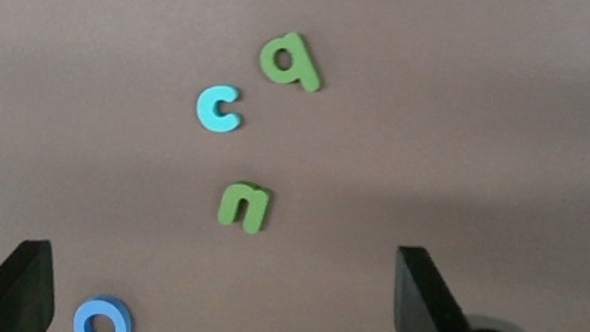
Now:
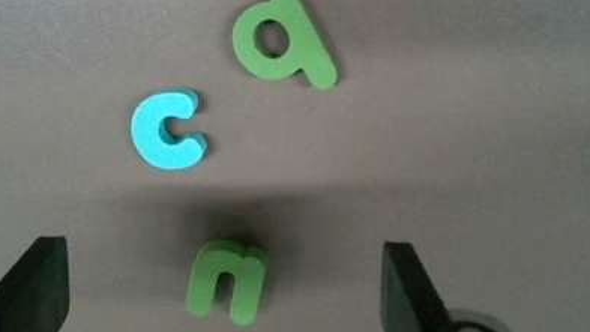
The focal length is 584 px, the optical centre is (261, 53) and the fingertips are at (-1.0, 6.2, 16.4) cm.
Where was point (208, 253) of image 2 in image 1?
[234, 186]
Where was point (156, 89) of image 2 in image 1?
[213, 84]
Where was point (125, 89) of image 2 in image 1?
[192, 83]
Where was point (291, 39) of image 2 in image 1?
[294, 61]
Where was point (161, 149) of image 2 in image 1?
[213, 119]
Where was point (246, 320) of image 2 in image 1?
[254, 230]
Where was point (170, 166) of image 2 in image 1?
[218, 129]
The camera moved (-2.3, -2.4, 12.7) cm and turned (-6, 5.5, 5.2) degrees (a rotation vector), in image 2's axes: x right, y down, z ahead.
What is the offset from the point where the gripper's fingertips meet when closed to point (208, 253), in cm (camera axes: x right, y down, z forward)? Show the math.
Match in image 1: (234, 186)
Lens distortion: small
Corrected for the turn = (234, 186) rotated by (6, -5.5, -5.2) degrees = (188, 128)
Disparity in y = 128 − 253 = -125 px
Pixels from centre = 128 − 53 = 75 px
Depth = (focal length × move down − pixels from centre × move ahead) ÷ disparity = (584 × (-2.4) − 75 × 12.7) ÷ (-125) = (-1401.6 − 952.5) ÷ (-125) = -2354.1 ÷ (-125) = 18.8 cm
Right of the camera = (x − centre x) × depth ÷ focal length = (208 − 261) × 18.8 ÷ 584 = -1.7 cm
Down from the camera = (y − centre y) × depth ÷ focal length = (253 − 53) × 18.8 ÷ 584 = 6.4 cm
Offset = (right, down, depth) − fingertips = (-1.7, 6.4, 18.8) − (-1.0, 6.2, 16.4) = (-0.7, 0.2, 2.4) cm
Between the fingers? no
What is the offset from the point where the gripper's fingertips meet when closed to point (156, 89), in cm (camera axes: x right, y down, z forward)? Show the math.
Match in image 1: (213, 84)
Lens distortion: small
Corrected for the turn = (213, 84) rotated by (6, -5.5, -5.2) degrees = (156, 30)
Disparity in y = 30 − 89 = -59 px
Pixels from centre = 30 − 53 = -23 px
Depth = (focal length × move down − pixels from centre × move ahead) ÷ disparity = (584 × (-2.4) − (-23) × 12.7) ÷ (-59) = (-1401.6 − (-292.1)) ÷ (-59) = -1109.5 ÷ (-59) = 18.8 cm
Right of the camera = (x − centre x) × depth ÷ focal length = (156 − 261) × 18.8 ÷ 584 = -3.4 cm
Down from the camera = (y − centre y) × depth ÷ focal length = (89 − 53) × 18.8 ÷ 584 = 1.2 cm
Offset = (right, down, depth) − fingertips = (-3.4, 1.2, 18.8) − (-1.0, 6.2, 16.4) = (-2.4, -5.0, 2.4) cm
Between the fingers? no
